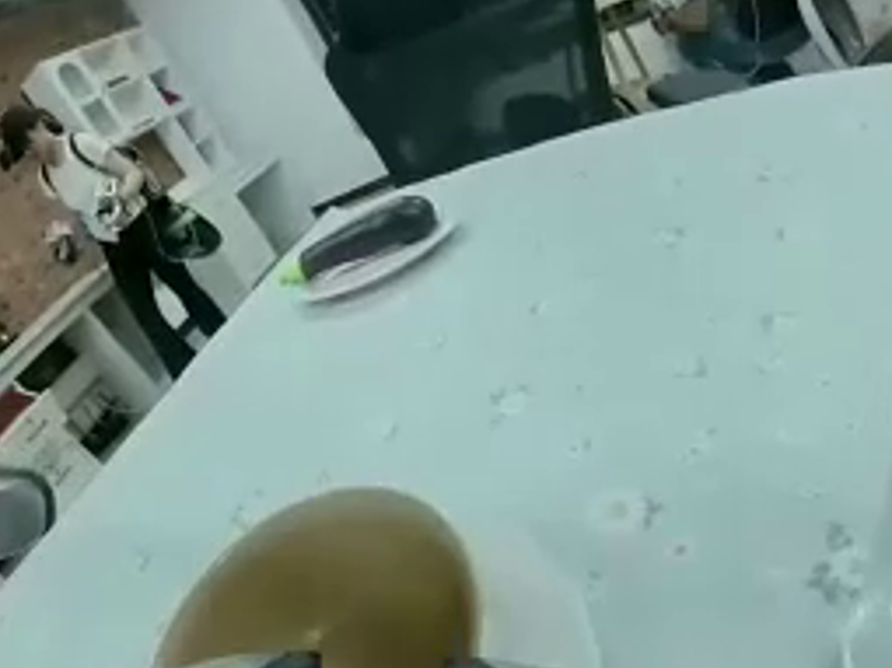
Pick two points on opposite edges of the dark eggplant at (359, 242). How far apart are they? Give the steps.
True size: about 13.8 cm
Endpoints: (301, 272), (432, 206)
Size in the image = sqrt((432 - 301)^2 + (272 - 206)^2) = 147 px
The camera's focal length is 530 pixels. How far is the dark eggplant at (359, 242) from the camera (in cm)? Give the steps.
Depth = focal length * true size / size in the image = 530 * 13.8 / 147 = 49.8 cm
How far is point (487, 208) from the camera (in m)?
0.456
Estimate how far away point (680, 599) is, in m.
0.151
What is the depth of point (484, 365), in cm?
29.4
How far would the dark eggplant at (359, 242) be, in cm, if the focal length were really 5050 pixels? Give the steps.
Depth = focal length * true size / size in the image = 5050 * 13.8 / 147 = 474.1 cm
